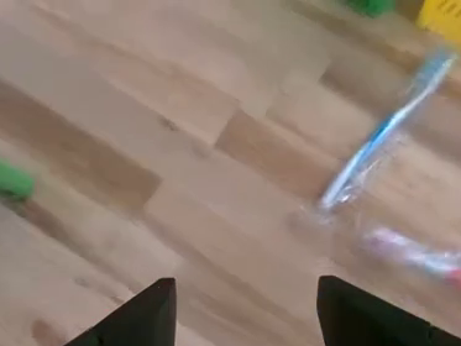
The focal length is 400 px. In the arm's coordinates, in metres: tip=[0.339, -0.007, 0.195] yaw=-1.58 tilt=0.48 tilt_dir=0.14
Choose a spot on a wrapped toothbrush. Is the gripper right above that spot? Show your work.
Wrapped toothbrush: at (392, 130)
Spot straight below the gripper: (250, 276)
Error right in the picture ≈ 0.116 m
Error up in the picture ≈ 0.117 m
Picture right, in the arm's axes = (cos(yaw), sin(yaw)) = (cos(-1.58), sin(-1.58)) = (-0.009, -1.000)
Picture up, in the arm's axes = (-sin(yaw), cos(yaw)) = (1.000, -0.009)
Move = error right · picture right + error up · picture up = 0.116 · (-0.009, -1.000) + 0.117 · (1.000, -0.009) = (0.116, -0.117) m
Goal = tip + move = (0.339, -0.007) + (0.116, -0.117) = (0.455, -0.124) m
Length of the move = √(0.116² + (-0.117)²) = 0.165 m
Lined up (within 0.02 m)? 0.165 ≥ 0.02, so no
